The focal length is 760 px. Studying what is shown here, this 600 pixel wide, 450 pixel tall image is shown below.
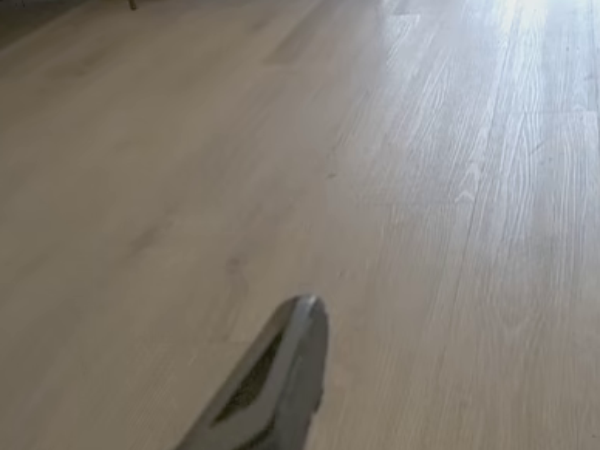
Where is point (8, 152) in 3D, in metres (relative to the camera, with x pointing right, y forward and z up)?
(-0.542, 1.623, 0.141)

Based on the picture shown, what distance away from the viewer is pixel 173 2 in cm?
244.2

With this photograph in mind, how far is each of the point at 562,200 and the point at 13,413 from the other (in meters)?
0.727

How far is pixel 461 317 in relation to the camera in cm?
89.8

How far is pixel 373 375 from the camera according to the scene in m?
0.850

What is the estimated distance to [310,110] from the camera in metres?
1.527

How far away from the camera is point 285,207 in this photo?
121.1 cm

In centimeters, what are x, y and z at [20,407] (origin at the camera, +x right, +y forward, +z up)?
(-29.9, 94.6, -20.1)

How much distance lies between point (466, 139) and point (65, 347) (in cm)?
67.8

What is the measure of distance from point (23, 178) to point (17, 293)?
1.296 ft

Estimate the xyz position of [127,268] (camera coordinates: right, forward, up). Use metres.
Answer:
(-0.232, 1.159, -0.060)

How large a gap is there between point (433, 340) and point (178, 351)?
30.1cm

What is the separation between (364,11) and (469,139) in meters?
0.872

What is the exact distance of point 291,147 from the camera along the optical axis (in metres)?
1.389

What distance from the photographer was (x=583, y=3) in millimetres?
1779

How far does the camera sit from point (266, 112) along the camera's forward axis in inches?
61.20

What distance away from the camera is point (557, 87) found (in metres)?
1.398
